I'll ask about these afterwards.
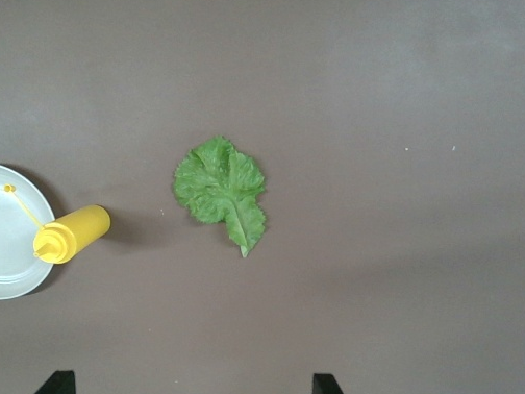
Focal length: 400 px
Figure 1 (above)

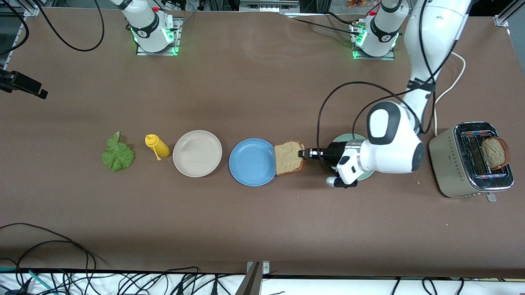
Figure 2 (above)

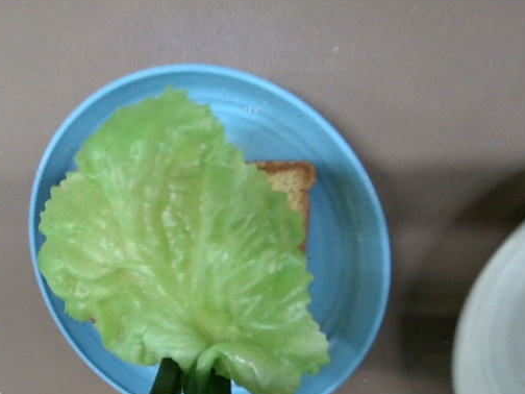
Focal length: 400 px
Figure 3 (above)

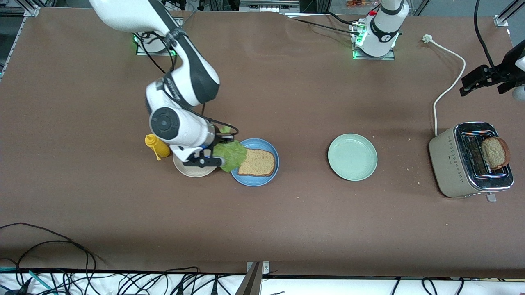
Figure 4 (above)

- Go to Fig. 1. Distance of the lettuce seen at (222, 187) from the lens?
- 55.7 centimeters
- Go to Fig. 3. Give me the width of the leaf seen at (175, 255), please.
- 12.3 centimeters
